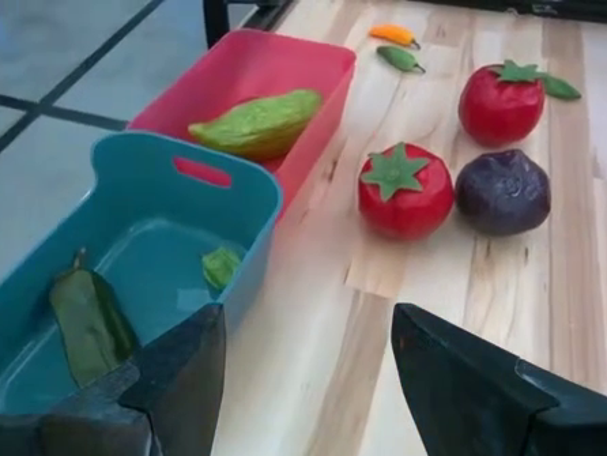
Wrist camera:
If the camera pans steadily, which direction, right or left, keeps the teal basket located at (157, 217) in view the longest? left
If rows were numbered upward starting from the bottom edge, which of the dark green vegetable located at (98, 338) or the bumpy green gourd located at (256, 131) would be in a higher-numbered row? the bumpy green gourd
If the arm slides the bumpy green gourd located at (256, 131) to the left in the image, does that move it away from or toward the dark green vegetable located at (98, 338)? toward
